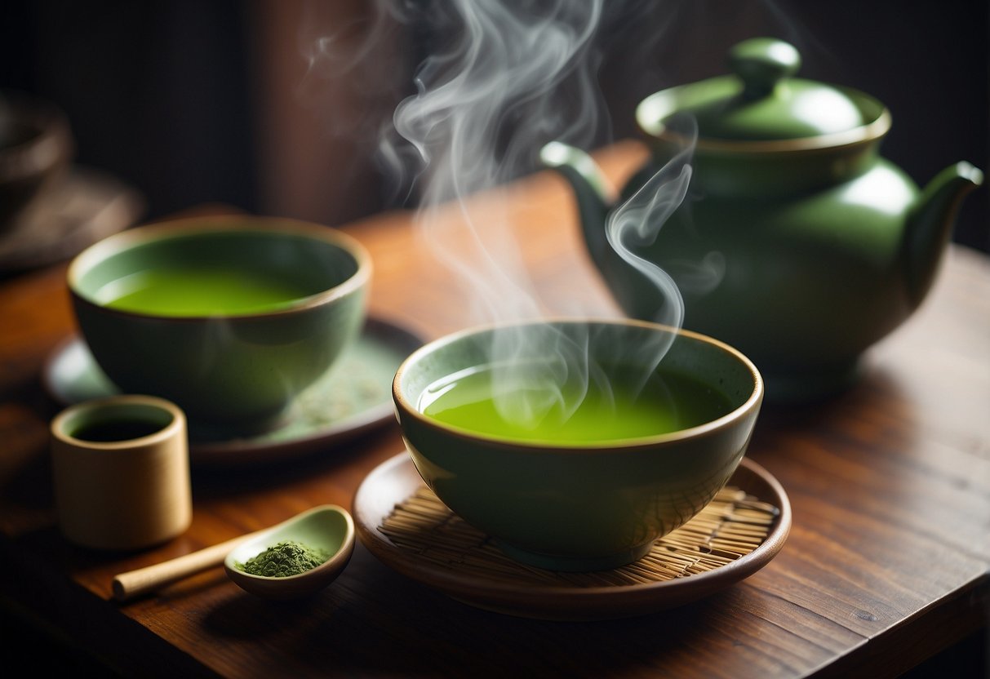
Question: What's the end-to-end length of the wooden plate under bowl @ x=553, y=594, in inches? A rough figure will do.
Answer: Approximately 5 inches.

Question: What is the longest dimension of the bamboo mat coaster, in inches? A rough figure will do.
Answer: Approximately 5 inches.

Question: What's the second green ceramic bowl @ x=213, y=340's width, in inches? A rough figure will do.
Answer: Approximately 4 inches.

